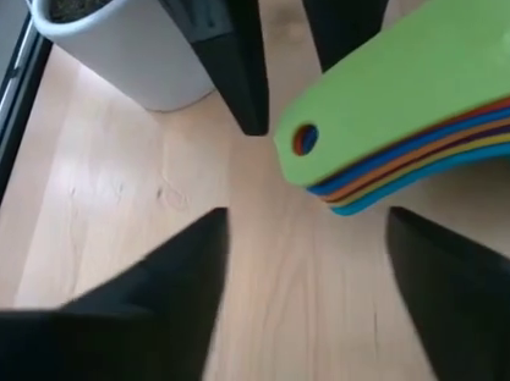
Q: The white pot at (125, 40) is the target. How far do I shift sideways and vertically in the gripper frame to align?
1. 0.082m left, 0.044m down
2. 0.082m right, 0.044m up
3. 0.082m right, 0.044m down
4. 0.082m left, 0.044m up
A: 4
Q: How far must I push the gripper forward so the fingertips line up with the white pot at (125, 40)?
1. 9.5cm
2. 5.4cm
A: 1
